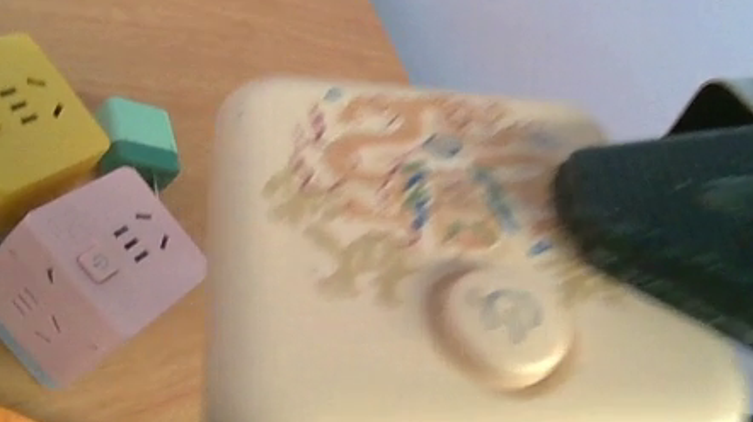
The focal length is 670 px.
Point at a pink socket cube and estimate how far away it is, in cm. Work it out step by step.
Pixel: (97, 261)
Edge pixels: (11, 332), (164, 207)
Size in pixels = sqrt((164 - 11)**2 + (332 - 207)**2) = 198 px
Real size ~ 8.0 cm
Depth = focal length * real size / size in pixels = 670 * 8.0 / 198 = 27.1 cm
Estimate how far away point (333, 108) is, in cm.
8.2
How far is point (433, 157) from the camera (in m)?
0.079
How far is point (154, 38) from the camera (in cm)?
46.3
